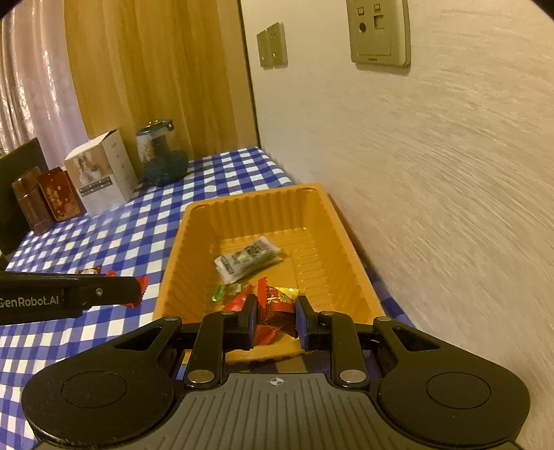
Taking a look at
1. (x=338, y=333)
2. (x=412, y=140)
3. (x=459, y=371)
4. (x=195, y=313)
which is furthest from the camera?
(x=195, y=313)

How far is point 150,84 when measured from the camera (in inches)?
22.17

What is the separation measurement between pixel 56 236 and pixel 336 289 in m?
0.73

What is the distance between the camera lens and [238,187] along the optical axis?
22.31 inches

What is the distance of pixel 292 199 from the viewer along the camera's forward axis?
1.307ft

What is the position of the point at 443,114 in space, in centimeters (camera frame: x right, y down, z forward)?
(12.7, -9.5, 15.0)

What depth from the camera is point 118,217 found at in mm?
549

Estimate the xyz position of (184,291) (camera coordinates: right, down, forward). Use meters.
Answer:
(-0.107, 0.060, 0.284)

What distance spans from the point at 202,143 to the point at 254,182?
0.909 ft

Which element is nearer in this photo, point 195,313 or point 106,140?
point 195,313

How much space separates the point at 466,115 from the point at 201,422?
21.1 centimetres

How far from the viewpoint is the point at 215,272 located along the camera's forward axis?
361 mm

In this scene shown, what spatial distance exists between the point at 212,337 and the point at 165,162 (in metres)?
0.64

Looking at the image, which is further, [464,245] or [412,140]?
[412,140]

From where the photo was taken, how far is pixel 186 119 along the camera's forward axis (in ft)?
2.16

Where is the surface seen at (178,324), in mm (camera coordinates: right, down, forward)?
(-35, 30, 84)

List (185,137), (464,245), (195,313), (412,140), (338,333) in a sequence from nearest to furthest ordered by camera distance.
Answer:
1. (338,333)
2. (464,245)
3. (412,140)
4. (195,313)
5. (185,137)

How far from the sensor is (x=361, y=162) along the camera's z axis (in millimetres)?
287

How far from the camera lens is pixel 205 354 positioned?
66 mm

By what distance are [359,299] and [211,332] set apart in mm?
182

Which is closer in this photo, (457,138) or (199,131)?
(457,138)

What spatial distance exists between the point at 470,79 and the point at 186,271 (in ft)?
1.13

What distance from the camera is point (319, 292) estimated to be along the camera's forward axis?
0.31 meters
